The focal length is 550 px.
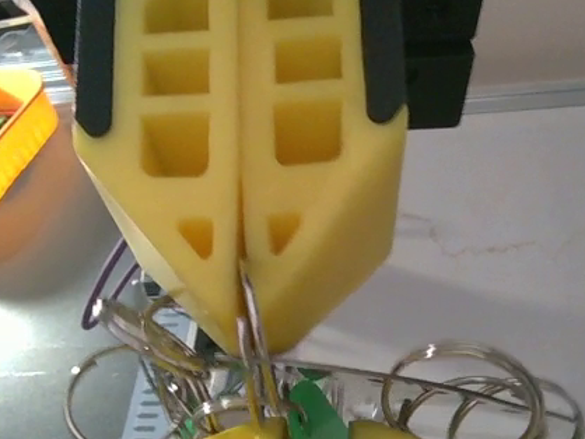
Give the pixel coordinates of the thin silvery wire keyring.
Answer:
[248, 319]

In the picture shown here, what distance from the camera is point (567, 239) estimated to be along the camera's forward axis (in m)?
0.503

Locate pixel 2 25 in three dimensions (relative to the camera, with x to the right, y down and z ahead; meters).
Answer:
(-0.482, -0.321, 0.942)

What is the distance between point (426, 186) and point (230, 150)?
519 millimetres

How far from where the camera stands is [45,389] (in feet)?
1.602

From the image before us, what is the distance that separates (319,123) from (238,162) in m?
0.014

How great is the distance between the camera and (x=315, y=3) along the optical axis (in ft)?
0.297

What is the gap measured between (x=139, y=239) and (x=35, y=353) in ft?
1.642

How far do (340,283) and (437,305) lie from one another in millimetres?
418

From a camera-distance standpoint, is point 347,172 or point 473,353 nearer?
point 347,172

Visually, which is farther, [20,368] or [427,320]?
[20,368]

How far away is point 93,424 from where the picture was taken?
1.508ft

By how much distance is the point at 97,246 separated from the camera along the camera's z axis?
592 millimetres

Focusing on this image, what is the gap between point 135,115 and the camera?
8.2cm

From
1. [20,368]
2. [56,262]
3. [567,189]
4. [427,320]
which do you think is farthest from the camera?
[56,262]

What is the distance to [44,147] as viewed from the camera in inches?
28.35

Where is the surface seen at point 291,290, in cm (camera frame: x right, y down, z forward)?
(0.0, 1.0, 7.5)

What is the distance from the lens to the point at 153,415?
455 mm
